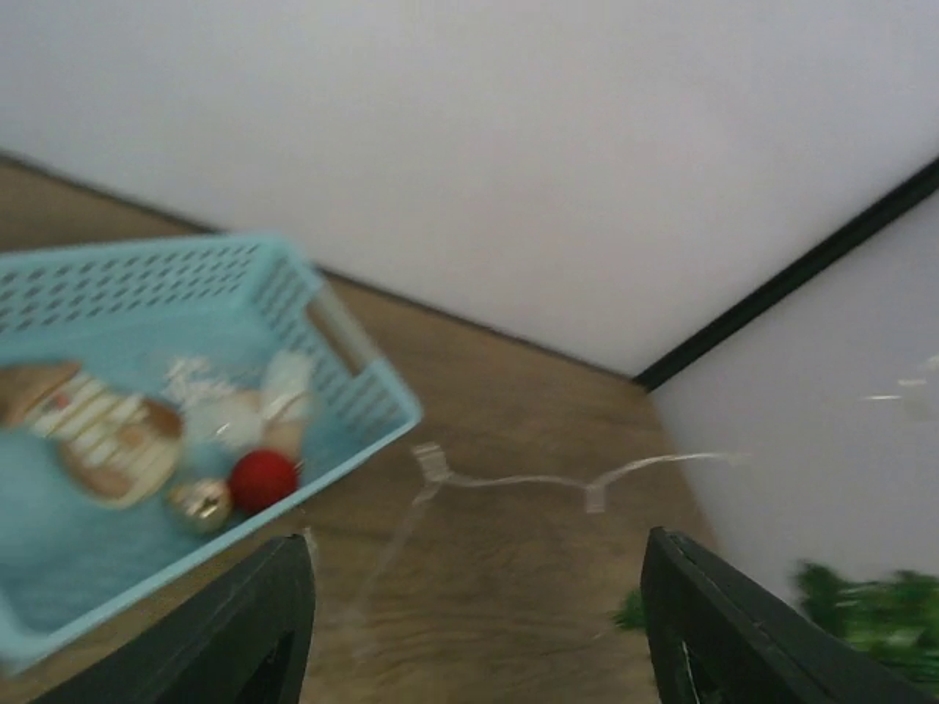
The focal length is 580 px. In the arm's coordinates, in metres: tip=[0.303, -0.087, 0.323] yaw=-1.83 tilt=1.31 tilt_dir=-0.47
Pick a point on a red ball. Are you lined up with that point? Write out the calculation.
Red ball: pixel (261, 480)
Spot straight below the gripper: below the picture
Error right in the picture ≈ 0.030 m
Error up in the picture ≈ 0.179 m
Picture right, in the arm's axes = (cos(yaw), sin(yaw)) = (cos(-1.83), sin(-1.83)) = (-0.256, -0.967)
Picture up, in the arm's axes = (-sin(yaw), cos(yaw)) = (0.967, -0.256)
Move = error right × picture right + error up × picture up = 0.030 × (-0.256, -0.967) + 0.179 × (0.967, -0.256) = (0.165, -0.075) m
Goal = tip + move = (0.303, -0.087) + (0.165, -0.075) = (0.468, -0.162) m
Distance to move = √(0.165² + (-0.075)²) = 0.181 m
Lined up (within 0.02 m)? 0.181 ≥ 0.02, so no
